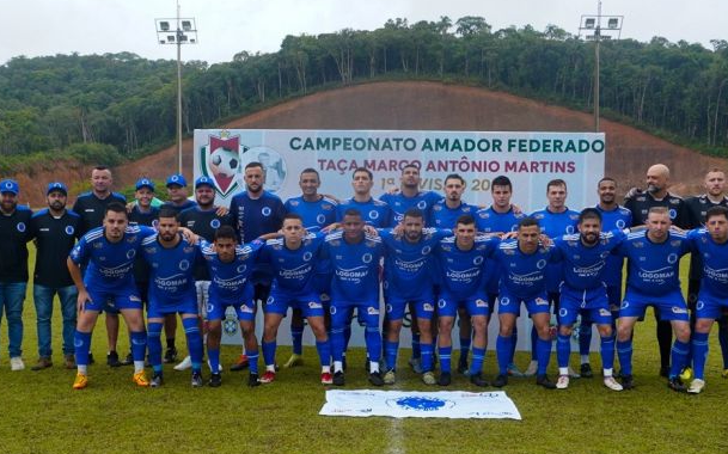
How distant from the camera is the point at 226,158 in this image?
898cm

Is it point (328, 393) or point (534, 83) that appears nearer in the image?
point (328, 393)

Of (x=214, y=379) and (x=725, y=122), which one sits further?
(x=725, y=122)

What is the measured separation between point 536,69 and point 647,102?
11.6 m

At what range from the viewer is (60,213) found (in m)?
7.32

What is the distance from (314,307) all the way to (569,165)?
3827 mm

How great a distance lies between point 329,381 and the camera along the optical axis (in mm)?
6782

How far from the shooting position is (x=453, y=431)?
5.28 metres

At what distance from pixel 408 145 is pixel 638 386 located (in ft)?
12.7

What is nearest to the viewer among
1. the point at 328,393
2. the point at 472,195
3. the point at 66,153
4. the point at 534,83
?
the point at 328,393

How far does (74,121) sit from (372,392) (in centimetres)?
6996

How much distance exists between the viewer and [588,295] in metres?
6.85

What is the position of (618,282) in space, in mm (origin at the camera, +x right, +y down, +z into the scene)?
(2656, 579, 7260)

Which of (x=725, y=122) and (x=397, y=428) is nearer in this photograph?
(x=397, y=428)

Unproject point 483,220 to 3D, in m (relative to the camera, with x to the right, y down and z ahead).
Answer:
(1.28, -0.07, 7.43)

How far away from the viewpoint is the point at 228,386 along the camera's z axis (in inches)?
264

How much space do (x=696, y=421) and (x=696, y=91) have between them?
68.2 metres

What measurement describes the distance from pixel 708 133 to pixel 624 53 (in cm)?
1649

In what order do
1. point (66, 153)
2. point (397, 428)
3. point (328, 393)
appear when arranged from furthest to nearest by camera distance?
point (66, 153), point (328, 393), point (397, 428)

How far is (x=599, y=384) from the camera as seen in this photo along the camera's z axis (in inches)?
274

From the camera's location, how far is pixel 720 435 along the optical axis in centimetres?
533

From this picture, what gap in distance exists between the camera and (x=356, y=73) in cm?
7682

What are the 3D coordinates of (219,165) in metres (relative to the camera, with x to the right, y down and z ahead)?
(-1.89, -0.80, 8.96)
